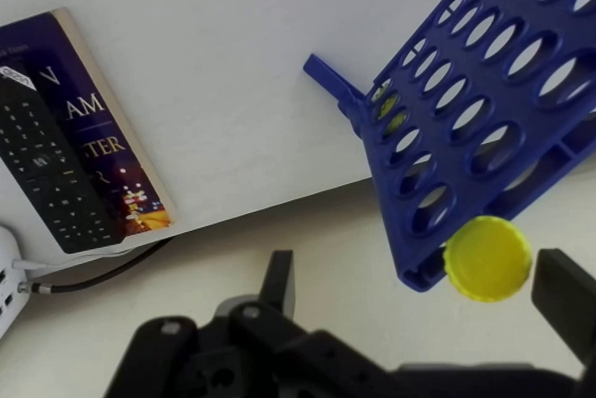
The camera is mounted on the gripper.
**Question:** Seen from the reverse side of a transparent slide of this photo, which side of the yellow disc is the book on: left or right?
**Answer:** Right

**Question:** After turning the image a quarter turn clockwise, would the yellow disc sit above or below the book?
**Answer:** Below

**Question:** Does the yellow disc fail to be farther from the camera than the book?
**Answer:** Yes

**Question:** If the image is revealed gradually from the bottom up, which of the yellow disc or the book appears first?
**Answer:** The yellow disc

